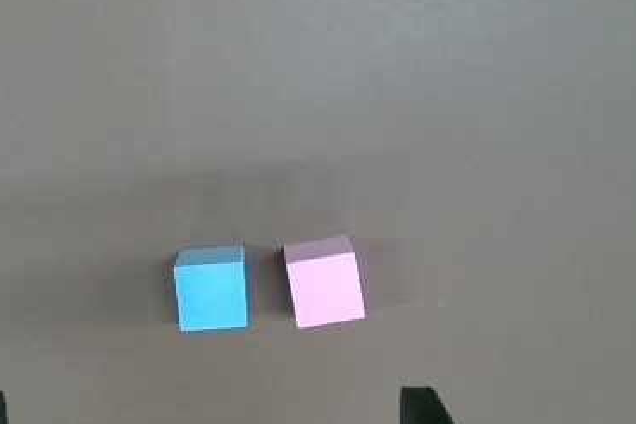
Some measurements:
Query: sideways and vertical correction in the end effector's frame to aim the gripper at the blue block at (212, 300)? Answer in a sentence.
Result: Go 1.7 centimetres to the left and 11.5 centimetres down.
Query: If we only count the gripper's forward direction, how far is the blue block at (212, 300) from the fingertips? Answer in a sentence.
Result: It's 41.6 centimetres.
